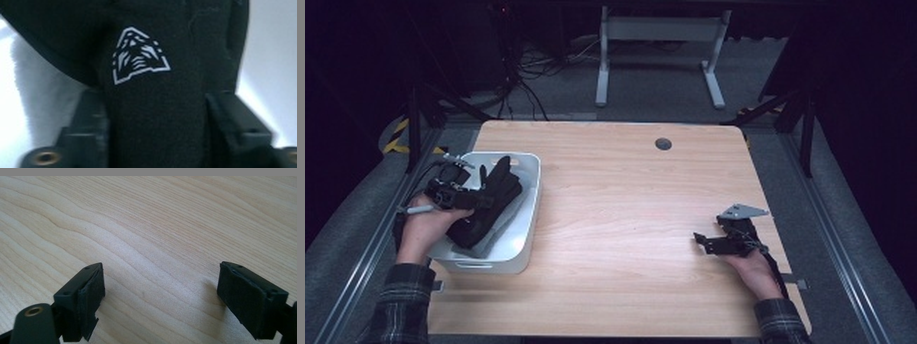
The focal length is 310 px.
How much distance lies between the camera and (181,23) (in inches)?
4.15

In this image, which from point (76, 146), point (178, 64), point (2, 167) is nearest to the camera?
point (76, 146)

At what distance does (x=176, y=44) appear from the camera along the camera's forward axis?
0.10 meters

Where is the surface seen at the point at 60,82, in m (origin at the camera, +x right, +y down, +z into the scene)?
(-0.055, -0.001, 0.190)

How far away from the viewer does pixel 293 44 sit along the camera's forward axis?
9.32 inches

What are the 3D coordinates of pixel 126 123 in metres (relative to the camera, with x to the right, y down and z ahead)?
(-0.006, 0.012, 0.089)

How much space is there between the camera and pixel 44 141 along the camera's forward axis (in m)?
0.18

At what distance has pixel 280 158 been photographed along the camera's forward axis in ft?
0.24

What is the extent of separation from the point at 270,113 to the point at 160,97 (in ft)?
0.50

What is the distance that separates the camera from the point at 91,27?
109 mm

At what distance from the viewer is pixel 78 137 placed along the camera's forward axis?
0.08m

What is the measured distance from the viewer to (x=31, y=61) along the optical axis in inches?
7.50

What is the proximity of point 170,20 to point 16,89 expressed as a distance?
0.12 meters

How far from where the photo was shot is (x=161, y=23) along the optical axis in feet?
0.34

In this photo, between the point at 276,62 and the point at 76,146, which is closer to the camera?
the point at 76,146

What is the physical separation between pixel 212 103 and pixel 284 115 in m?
0.14

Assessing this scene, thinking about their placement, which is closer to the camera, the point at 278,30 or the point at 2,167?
the point at 2,167

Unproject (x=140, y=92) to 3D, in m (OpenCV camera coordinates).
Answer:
(-0.002, 0.003, 0.092)

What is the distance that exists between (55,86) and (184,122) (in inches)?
4.77

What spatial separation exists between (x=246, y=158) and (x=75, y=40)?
7.0 cm

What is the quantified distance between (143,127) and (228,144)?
0.078 ft

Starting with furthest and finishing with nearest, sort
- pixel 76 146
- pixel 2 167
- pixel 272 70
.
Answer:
pixel 272 70 → pixel 2 167 → pixel 76 146

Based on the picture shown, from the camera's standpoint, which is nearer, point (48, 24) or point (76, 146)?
point (76, 146)
